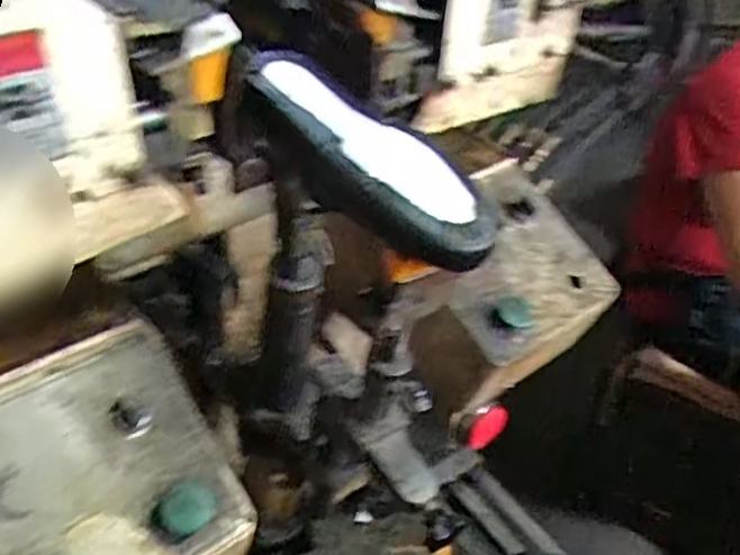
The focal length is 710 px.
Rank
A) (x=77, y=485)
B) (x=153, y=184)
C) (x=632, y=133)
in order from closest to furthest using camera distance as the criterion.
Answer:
(x=153, y=184) < (x=77, y=485) < (x=632, y=133)

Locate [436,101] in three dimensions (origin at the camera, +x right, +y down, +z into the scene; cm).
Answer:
(6.7, -17.6, 71.4)

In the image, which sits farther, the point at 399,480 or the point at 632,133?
the point at 632,133

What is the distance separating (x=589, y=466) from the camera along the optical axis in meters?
1.327

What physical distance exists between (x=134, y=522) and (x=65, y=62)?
0.377m

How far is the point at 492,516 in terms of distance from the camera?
1237 millimetres

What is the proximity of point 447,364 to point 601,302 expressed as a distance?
222mm

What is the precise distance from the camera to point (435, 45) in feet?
2.126

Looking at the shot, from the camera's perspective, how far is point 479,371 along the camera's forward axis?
83.7cm

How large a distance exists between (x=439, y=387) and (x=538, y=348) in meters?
0.129

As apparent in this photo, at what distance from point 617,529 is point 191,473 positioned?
3.283 feet

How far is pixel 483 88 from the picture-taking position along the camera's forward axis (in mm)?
757

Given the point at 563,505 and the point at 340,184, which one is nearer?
the point at 340,184

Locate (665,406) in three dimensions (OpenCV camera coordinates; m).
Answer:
(0.495, 0.216, 1.197)

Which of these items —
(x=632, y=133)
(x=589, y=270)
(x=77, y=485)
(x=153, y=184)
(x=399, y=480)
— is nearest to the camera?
(x=153, y=184)

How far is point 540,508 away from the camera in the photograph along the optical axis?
4.499 feet

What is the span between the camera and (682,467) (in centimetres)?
125.7

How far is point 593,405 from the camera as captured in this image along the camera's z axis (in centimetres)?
124.2

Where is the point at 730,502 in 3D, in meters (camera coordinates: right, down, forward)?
(0.630, 0.394, 1.247)

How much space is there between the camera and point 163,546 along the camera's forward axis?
59.6 centimetres

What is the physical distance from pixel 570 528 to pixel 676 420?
1.005 feet

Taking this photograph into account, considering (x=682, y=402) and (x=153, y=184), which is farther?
(x=682, y=402)

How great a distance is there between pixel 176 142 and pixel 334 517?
72.2 centimetres
